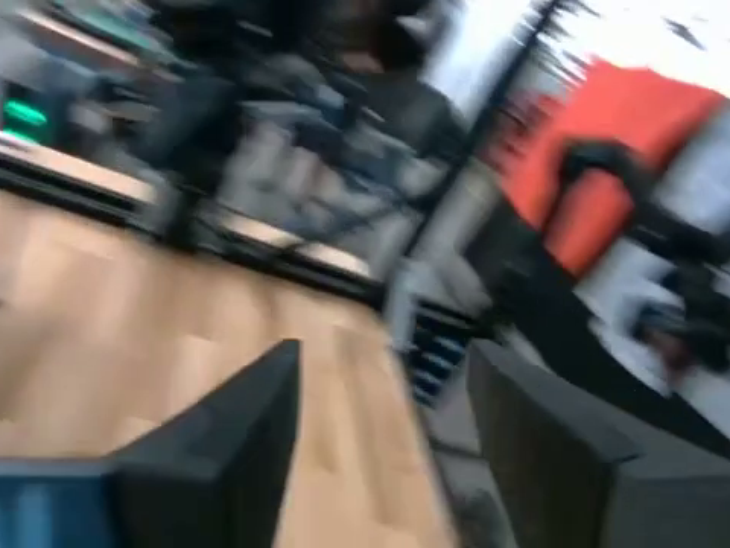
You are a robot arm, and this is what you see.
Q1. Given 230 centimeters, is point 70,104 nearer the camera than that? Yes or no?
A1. Yes

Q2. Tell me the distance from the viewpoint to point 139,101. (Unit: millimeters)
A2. 373 millimeters

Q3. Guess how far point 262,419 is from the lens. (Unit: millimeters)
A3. 70 millimeters

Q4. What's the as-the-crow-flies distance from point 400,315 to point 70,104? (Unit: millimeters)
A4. 1543 millimeters

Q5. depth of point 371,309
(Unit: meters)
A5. 0.88 meters

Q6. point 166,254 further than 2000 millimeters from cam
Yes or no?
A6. No

